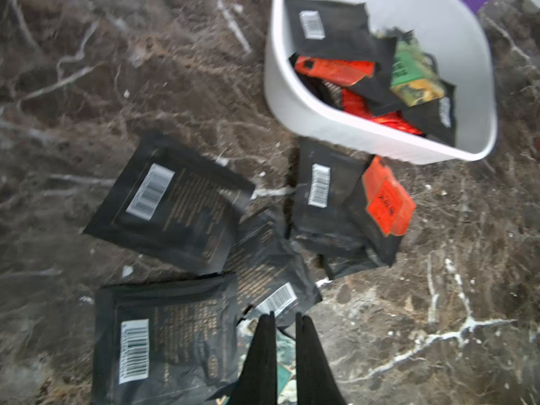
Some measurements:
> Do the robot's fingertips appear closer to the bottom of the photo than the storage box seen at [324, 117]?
Yes.
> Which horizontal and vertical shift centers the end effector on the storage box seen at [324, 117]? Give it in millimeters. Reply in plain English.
Adjust 23 mm right and 63 mm up.
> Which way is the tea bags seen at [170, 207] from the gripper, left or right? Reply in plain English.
Left, judging by the image.
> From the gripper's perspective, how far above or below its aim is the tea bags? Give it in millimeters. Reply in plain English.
Go 8 mm up.
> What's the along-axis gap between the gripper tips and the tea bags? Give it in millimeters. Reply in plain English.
The tea bags: 81 mm.
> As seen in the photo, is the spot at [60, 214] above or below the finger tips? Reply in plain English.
The spot at [60, 214] appears above the finger tips in the photo.
